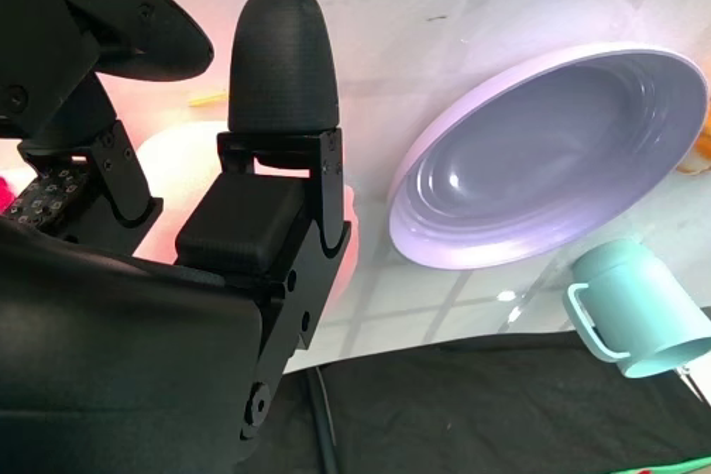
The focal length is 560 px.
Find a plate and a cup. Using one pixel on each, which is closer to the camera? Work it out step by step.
Plate: pixel (553, 161), depth ≈ 37.6 cm
Cup: pixel (645, 318), depth ≈ 43.0 cm
Compare the depths: 37.6 < 43.0
Answer: plate
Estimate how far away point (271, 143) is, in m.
0.133
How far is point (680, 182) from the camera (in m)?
0.433
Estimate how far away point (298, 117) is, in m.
0.127
